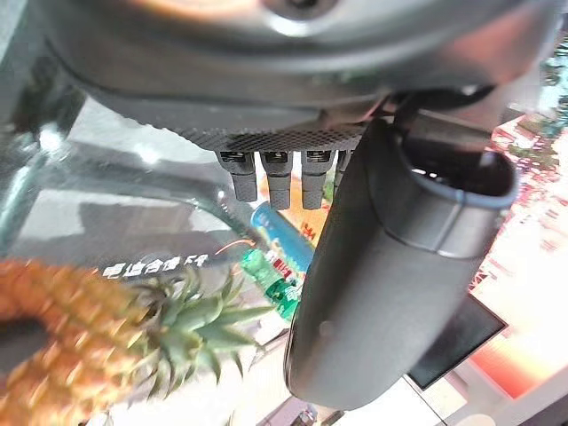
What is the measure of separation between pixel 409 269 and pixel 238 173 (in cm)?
11.5

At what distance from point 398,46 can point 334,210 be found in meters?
0.036

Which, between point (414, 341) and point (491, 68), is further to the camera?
point (414, 341)

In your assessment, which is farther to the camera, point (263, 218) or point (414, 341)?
point (263, 218)

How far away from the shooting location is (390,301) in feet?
0.199

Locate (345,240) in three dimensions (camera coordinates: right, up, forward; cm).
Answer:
(1.1, -0.4, 6.2)

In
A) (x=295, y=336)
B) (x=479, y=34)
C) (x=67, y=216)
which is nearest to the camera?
(x=479, y=34)

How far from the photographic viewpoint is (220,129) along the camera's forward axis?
0.071 metres

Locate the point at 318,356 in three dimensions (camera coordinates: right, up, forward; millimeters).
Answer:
(6, -39, 78)

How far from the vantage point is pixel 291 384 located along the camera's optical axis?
96 mm

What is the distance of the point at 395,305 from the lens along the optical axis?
61 mm

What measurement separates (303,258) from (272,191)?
0.741ft

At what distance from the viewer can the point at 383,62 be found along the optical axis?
47mm

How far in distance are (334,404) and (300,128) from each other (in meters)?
0.088

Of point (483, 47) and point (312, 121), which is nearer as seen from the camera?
point (483, 47)

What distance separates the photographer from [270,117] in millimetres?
64

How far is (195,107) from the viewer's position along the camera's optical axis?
6.0cm

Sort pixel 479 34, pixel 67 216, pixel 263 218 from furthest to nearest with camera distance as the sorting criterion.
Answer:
pixel 263 218
pixel 67 216
pixel 479 34

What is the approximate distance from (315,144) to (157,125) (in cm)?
4.8

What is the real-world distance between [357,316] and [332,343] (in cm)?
1.3

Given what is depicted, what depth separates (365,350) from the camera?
71 millimetres

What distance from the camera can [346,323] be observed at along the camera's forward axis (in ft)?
0.222

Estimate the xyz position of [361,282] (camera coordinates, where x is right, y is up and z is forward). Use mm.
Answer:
(15, -14, 61)
